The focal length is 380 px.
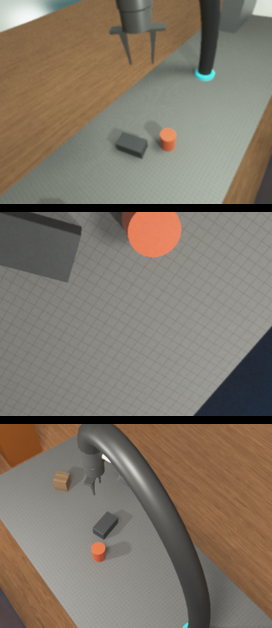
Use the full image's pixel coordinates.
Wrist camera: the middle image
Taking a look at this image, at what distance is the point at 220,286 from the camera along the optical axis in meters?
0.465

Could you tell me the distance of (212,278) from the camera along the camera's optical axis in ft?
1.507

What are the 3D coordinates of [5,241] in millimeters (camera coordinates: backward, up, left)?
(-367, 73, 130)

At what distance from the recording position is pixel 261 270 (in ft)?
1.518

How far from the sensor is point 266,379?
763 millimetres

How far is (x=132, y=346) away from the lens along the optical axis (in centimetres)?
48.6

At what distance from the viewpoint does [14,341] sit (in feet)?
1.517

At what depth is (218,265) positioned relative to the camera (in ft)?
1.487

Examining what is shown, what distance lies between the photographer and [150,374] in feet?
1.662
